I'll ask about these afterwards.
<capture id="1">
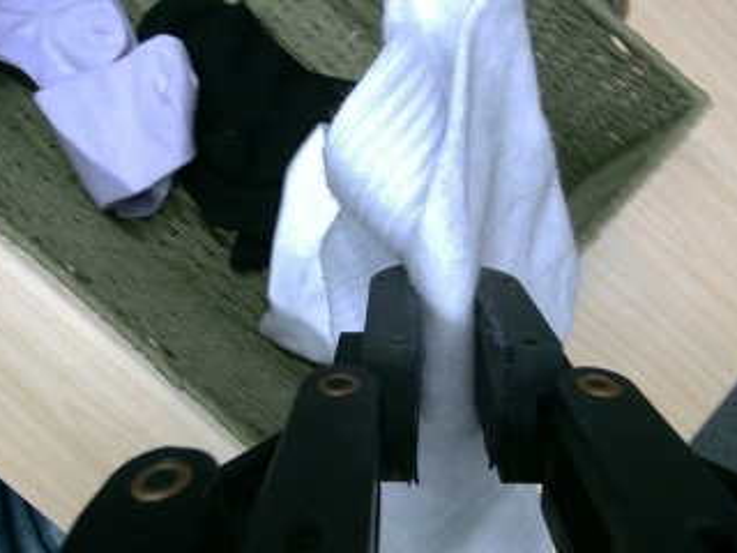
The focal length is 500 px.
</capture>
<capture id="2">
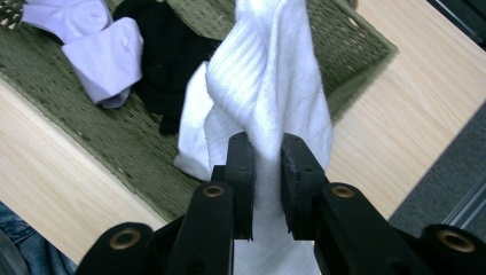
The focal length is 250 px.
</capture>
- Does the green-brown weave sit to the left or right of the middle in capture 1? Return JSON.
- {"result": "left"}
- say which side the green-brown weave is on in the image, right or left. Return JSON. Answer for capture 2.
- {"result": "left"}
